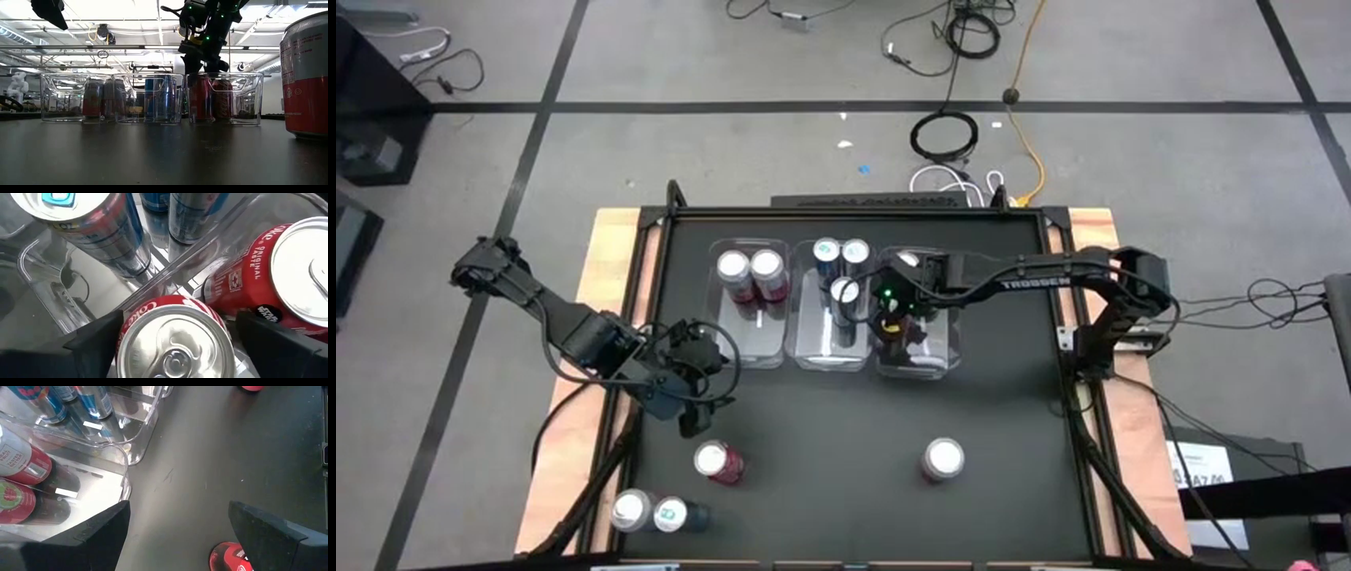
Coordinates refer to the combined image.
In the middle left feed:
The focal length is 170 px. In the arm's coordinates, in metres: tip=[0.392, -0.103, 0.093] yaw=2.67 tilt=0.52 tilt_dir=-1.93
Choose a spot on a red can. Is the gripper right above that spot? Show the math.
Red can: at (171, 342)
Spot straight below the gripper: (179, 315)
Error right in the image ≈ -0.004 m
Error up in the image ≈ -0.011 m
Image right, in the arm's axes = (cos(yaw), sin(yaw)) = (cos(2.67), sin(2.67)) = (-0.891, 0.454)
Image up, in the arm's axes = (-sin(yaw), cos(yaw)) = (-0.454, -0.891)
Move = error right × image right + error up × image up = -0.004 × (-0.891, 0.454) + (-0.011) × (-0.454, -0.891) = (0.009, 0.008) m
New position = tip + move = (0.392, -0.103) + (0.009, 0.008) = (0.401, -0.095) m
Length of the move = √(0.009² + 0.008²) = 0.012 m
Lined up (within 0.02 m)? 0.012 < 0.02, so yes
